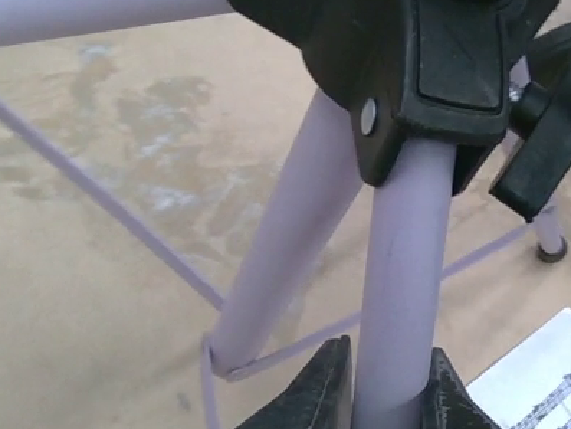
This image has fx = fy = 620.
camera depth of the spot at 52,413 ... 27.2 cm
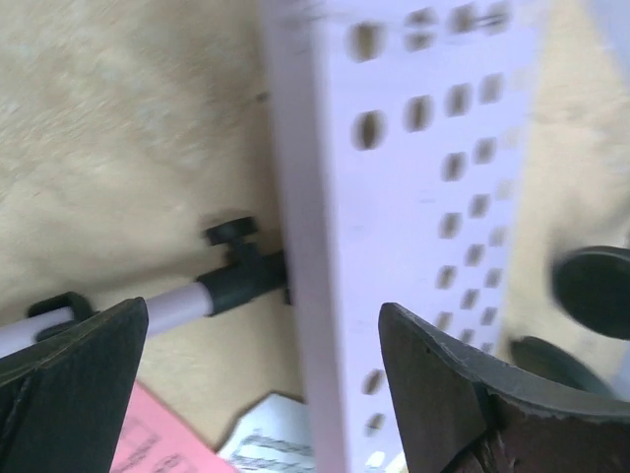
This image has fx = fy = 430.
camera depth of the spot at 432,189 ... 27.9 cm
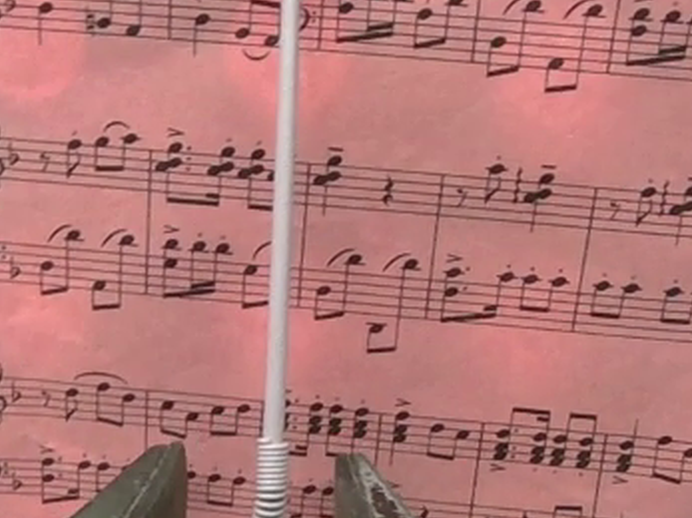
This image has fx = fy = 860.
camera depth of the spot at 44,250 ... 16.7 cm
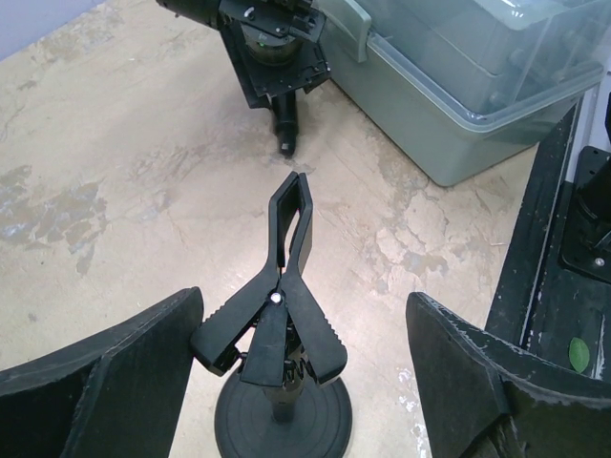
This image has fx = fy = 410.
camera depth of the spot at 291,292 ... 14.4 cm
